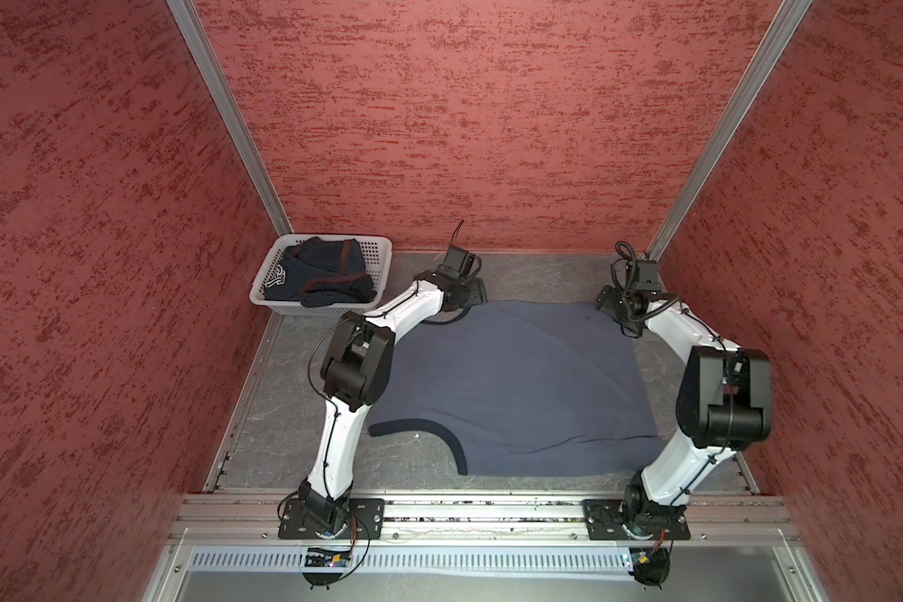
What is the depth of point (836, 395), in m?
0.670
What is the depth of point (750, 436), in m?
0.497
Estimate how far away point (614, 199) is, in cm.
112.0
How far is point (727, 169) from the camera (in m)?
0.953
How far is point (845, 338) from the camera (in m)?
0.656
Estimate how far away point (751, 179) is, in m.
0.873
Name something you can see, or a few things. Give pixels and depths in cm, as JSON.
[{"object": "aluminium base rail frame", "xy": [751, 520], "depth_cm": 77.2}]
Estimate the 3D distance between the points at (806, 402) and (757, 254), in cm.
32.3
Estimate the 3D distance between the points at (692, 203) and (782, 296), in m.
0.404
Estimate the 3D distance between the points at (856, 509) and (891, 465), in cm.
11.0
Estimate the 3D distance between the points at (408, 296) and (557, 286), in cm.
62.9
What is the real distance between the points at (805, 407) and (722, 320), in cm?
27.6
